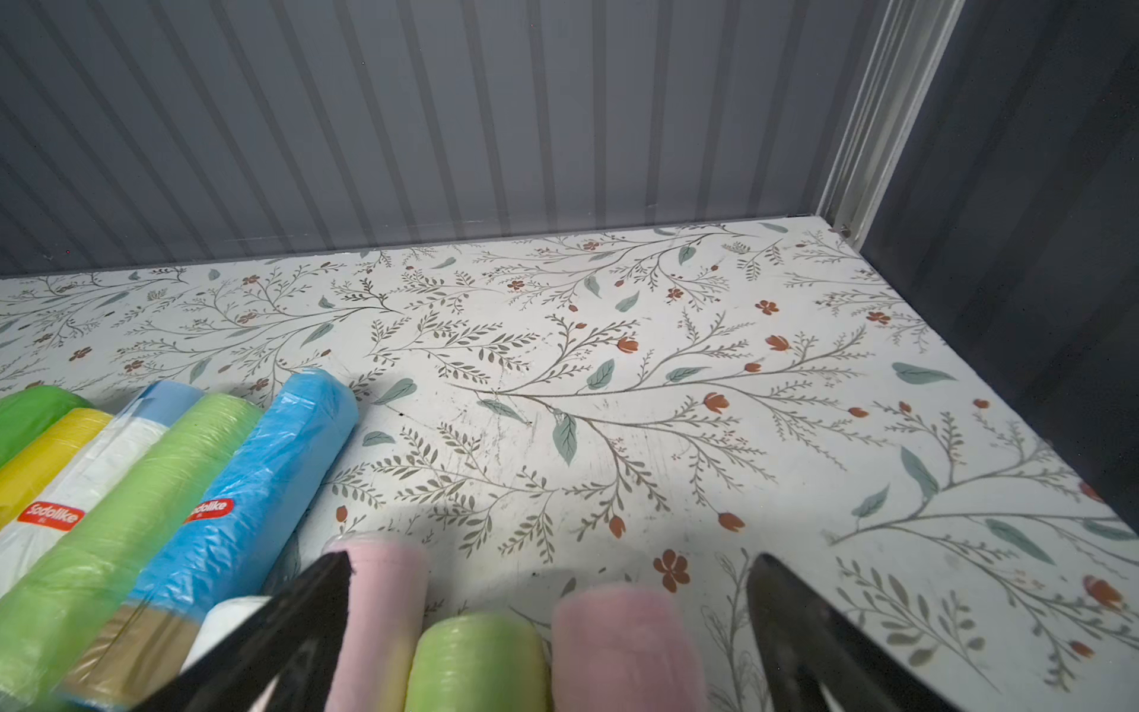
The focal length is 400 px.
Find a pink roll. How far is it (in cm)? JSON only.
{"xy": [626, 661], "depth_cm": 12.8}
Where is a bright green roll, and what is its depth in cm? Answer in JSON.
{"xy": [480, 661], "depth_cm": 13.5}
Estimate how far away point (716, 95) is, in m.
0.370
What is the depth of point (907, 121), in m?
0.352
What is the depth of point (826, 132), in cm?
38.7
